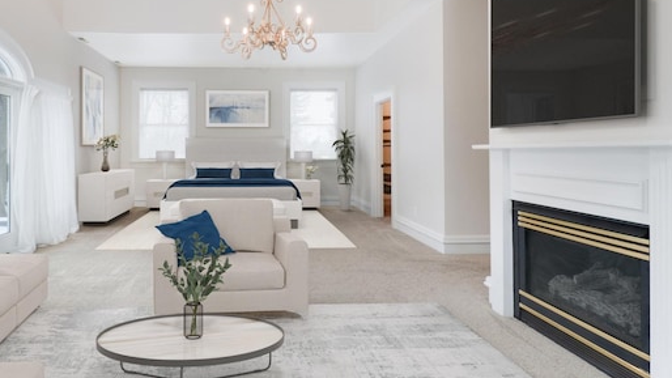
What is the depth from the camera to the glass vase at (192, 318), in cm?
234.4
